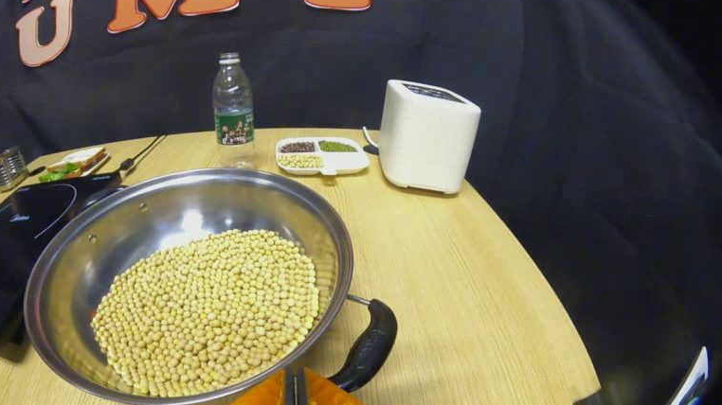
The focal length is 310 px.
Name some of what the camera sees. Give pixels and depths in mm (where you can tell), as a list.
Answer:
- wooden table [471,304]: 273 mm
- white boxy appliance [429,136]: 423 mm
- water bottle [233,100]
- white divided dish [321,154]: 529 mm
- small wire cup [9,167]
- sandwich [72,163]: 380 mm

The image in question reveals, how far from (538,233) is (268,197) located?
78.0cm

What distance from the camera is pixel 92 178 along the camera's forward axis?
1.053 ft

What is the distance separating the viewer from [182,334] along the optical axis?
182 millimetres

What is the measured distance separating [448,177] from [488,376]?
0.325m

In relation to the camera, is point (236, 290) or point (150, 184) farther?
point (150, 184)

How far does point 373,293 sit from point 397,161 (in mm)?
252

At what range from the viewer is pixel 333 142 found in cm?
60.3

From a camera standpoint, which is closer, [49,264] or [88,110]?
[49,264]

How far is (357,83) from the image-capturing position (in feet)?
2.455

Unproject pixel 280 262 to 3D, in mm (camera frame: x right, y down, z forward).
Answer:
(-72, 62, 264)

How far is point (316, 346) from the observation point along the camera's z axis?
20.8 centimetres

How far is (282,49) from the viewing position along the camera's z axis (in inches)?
25.58

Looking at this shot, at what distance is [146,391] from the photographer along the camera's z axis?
128 mm

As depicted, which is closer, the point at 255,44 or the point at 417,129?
the point at 417,129

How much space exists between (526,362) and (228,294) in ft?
0.921

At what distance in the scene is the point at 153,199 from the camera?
270mm

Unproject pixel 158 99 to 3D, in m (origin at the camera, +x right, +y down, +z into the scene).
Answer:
(-0.493, -0.329, 0.618)
